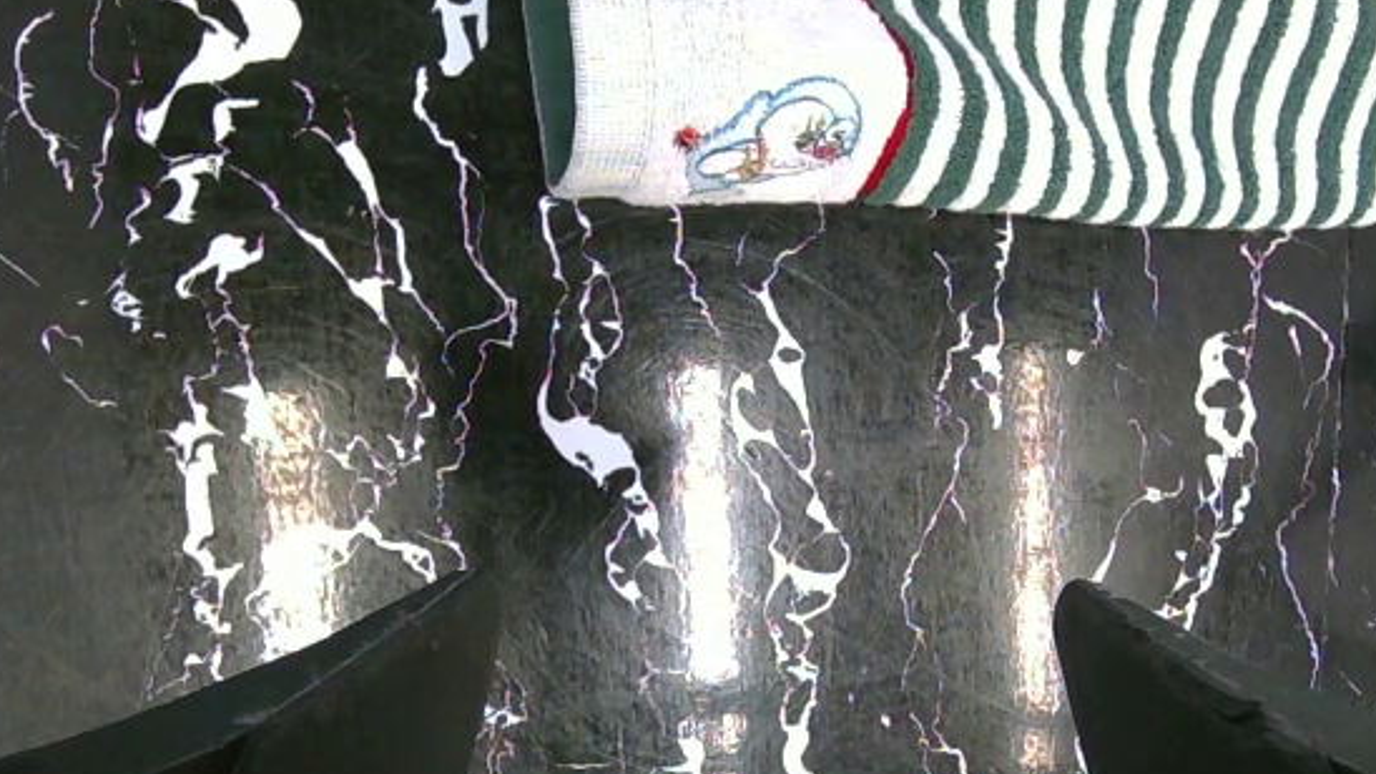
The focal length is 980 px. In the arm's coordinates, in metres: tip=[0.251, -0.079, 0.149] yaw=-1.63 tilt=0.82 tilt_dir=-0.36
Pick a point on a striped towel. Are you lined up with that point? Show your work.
Striped towel: at (1291, 49)
Spot straight below the gripper: (633, 499)
Error right in the image ≈ 0.194 m
Error up in the image ≈ 0.138 m
Image right, in the arm's axes = (cos(yaw), sin(yaw)) = (cos(-1.63), sin(-1.63)) = (-0.059, -0.998)
Image up, in the arm's axes = (-sin(yaw), cos(yaw)) = (0.998, -0.059)
Move = error right · image right + error up · image up = 0.194 · (-0.059, -0.998) + 0.138 · (0.998, -0.059) = (0.126, -0.202) m
Goal = tip + move = (0.251, -0.079) + (0.126, -0.202) = (0.377, -0.281) m
Distance to move = √(0.126² + (-0.202)²) = 0.238 m
Lined up (within 0.02 m)? 0.238 ≥ 0.02, so no
